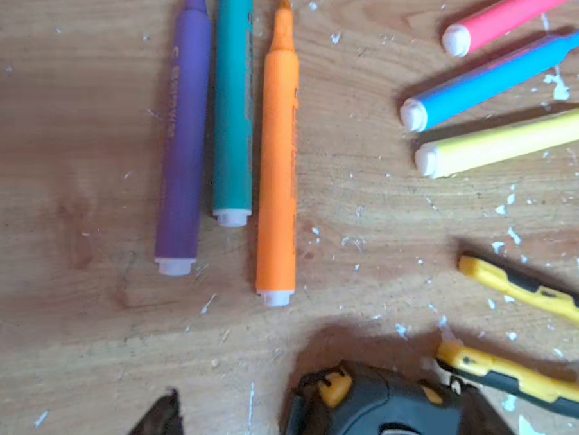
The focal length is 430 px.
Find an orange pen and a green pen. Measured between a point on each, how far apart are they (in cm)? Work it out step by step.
Orange pen: pixel (279, 127), depth: about 17.9 cm
Green pen: pixel (232, 95), depth: about 17.5 cm
Difference in the image plane: about 2.2 cm
Depth difference = 17.9 - 17.5 = 0.4 cm
Distance = sqrt(difference in the image plane^2 + depth difference^2) = sqrt(2.2^2 + 0.4^2) = 2.2 cm
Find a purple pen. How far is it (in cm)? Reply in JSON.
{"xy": [194, 31], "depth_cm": 17.5}
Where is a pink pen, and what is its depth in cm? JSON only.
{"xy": [506, 15], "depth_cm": 22.0}
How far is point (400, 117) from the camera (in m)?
0.21
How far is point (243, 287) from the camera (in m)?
0.18
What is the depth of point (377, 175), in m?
0.20
